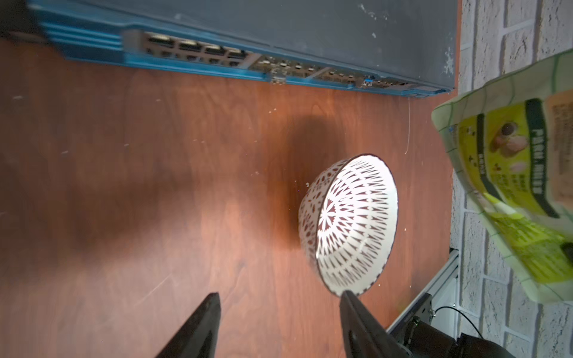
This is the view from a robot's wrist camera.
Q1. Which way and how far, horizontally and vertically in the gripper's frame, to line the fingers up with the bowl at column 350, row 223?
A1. Move 7 cm to the right and 4 cm down.

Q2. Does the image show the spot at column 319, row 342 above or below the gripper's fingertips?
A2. In the image, the spot at column 319, row 342 is below the gripper's fingertips.

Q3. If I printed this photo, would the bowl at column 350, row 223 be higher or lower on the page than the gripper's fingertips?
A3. In the photo, the bowl at column 350, row 223 appears higher than the gripper's fingertips.

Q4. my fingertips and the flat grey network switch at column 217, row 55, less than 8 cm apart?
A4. No.

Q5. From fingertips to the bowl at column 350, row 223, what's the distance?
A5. 14 cm in a straight line.

